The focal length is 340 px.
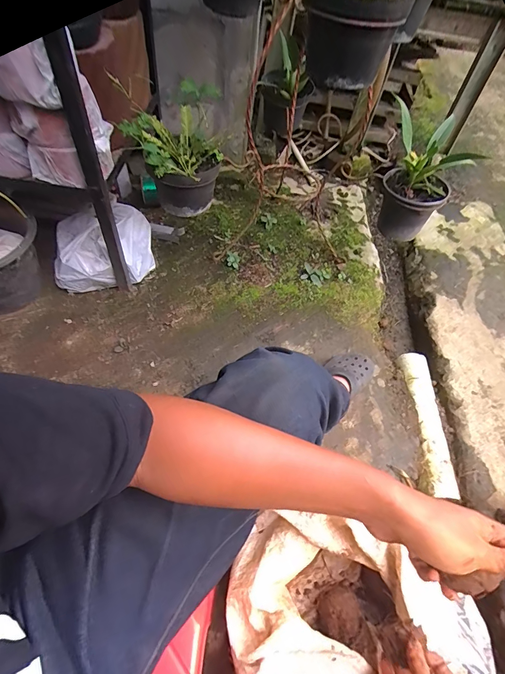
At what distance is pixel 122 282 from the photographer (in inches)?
40.33

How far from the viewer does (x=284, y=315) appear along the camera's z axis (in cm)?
103.1

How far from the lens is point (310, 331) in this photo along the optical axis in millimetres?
1005

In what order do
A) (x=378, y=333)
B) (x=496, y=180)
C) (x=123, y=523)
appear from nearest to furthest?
(x=123, y=523) < (x=378, y=333) < (x=496, y=180)

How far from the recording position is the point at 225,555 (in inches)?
15.65

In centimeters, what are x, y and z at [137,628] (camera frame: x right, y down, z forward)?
(-11.3, 28.6, 33.8)

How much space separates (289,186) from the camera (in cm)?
139.8

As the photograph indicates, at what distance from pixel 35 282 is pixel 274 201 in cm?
87.5

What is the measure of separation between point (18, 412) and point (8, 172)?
2.766 feet

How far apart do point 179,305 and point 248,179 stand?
1.992ft

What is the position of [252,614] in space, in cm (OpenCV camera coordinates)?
(0.0, 43.3, 53.7)

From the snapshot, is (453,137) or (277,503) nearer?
(277,503)

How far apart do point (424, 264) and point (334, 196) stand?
0.46 meters

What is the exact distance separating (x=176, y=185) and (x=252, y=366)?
56.5 cm

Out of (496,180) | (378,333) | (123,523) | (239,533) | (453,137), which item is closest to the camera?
(123,523)

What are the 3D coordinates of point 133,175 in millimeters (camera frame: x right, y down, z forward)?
(-435, -589, 1259)

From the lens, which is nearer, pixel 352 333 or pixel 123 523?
pixel 123 523

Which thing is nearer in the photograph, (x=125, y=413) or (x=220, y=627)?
(x=125, y=413)

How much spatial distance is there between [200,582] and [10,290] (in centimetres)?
86.8

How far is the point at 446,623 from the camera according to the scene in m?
0.54

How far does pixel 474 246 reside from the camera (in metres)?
1.28

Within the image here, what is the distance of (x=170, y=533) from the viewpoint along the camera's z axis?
13.78 inches

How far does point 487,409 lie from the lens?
900mm
